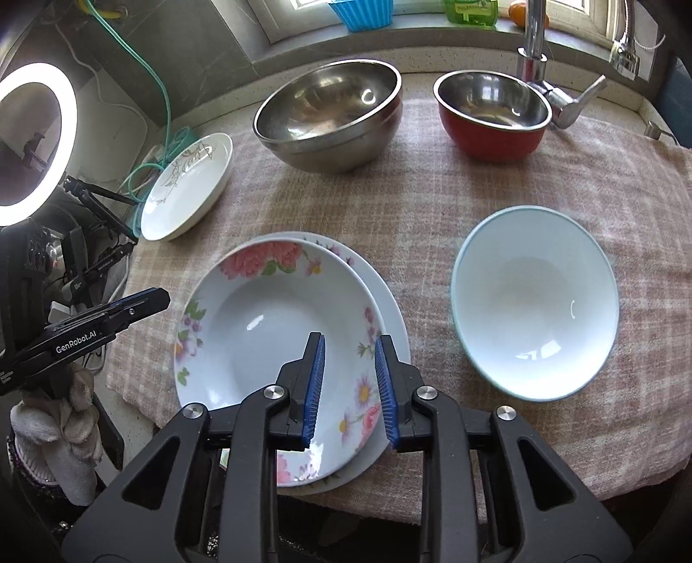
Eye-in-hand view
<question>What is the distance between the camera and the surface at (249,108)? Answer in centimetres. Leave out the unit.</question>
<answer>44.1</answer>
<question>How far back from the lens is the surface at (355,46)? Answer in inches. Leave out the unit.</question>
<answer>12.6</answer>
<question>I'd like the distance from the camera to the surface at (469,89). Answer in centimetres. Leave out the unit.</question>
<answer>20.0</answer>
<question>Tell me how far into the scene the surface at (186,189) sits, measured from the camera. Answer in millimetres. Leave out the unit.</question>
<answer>332</answer>
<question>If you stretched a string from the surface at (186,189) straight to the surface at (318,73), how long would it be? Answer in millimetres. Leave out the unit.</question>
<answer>251</answer>
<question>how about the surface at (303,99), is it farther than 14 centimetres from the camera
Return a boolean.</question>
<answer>true</answer>
